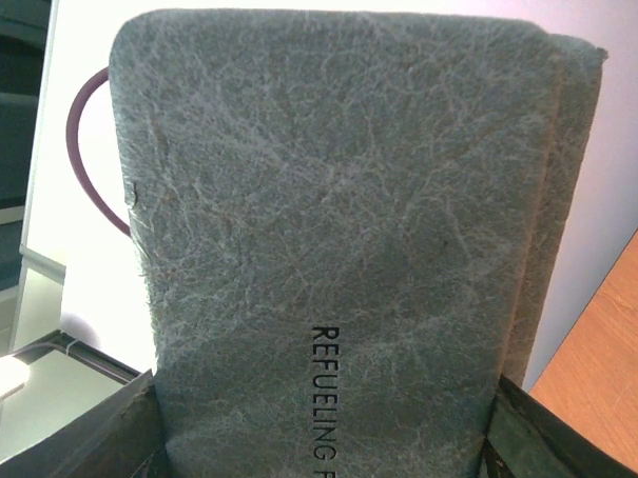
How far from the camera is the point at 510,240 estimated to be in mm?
63

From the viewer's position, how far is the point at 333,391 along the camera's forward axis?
7.3 centimetres

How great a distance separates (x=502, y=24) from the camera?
53 millimetres

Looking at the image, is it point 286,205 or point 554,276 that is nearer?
point 286,205

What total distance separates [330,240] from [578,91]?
0.044 meters

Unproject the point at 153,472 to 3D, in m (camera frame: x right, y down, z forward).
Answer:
(-0.032, 0.045, 0.079)

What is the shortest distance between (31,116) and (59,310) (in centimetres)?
140.7

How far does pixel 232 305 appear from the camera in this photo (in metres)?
0.067

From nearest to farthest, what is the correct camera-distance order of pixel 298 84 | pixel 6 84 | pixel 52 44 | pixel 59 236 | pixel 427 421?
pixel 298 84 → pixel 427 421 → pixel 52 44 → pixel 59 236 → pixel 6 84

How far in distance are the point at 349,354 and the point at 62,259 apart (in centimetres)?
116.9

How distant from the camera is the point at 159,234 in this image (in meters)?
0.064

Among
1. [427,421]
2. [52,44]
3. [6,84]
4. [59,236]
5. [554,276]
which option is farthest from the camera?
[6,84]

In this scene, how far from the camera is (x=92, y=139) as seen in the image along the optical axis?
0.827 metres

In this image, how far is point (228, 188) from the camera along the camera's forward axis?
0.061 metres

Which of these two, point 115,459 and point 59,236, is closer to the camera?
point 115,459

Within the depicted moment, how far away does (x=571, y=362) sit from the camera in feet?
1.825

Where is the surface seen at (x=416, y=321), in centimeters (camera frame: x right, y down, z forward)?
(1.6, 1.4, 6.8)

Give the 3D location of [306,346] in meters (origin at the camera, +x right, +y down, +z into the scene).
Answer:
(-0.002, 0.018, 0.070)

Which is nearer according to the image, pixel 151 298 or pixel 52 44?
pixel 151 298

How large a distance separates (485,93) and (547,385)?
2.150 ft

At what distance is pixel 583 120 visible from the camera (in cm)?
6.3

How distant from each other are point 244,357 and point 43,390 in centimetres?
121.0

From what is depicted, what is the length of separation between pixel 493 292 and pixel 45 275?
4.156ft
